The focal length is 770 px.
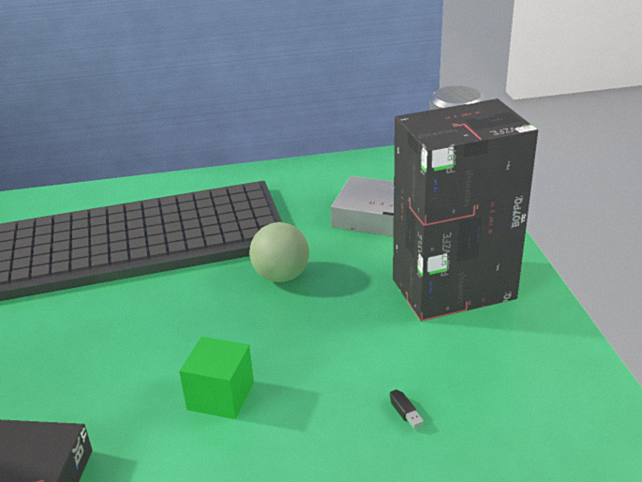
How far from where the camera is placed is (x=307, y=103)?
3.475 ft

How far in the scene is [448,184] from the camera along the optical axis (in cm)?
61.5

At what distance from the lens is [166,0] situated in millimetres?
953

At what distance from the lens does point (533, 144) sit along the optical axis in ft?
2.032

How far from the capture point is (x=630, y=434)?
57.0 cm

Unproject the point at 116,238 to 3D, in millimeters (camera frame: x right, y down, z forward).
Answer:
(-209, -2, 789)

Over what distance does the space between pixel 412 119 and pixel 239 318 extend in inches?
9.25

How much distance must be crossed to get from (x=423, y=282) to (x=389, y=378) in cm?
8.9

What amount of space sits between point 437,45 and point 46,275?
598 mm

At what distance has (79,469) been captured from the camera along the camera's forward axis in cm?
55.2

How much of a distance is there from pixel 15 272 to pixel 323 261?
0.301 m

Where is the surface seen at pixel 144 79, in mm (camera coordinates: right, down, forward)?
(-229, -210, 1002)

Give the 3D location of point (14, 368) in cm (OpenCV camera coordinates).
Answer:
(-26.2, 10.9, 65.7)

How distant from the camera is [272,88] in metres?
1.039

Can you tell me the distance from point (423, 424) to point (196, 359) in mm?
180

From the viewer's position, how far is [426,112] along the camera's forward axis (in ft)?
2.128

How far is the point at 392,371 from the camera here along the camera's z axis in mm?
635

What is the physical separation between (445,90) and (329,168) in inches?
8.03
